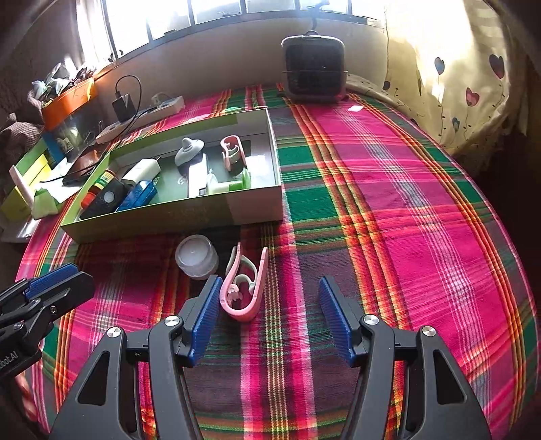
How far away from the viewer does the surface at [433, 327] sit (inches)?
3.6 in.
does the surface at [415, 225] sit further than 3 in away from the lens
Yes.
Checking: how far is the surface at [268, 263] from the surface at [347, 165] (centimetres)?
13.2 cm.
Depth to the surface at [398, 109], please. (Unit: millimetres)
330 mm.
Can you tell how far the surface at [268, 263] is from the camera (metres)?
0.138 m.
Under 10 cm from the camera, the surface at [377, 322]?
Yes.
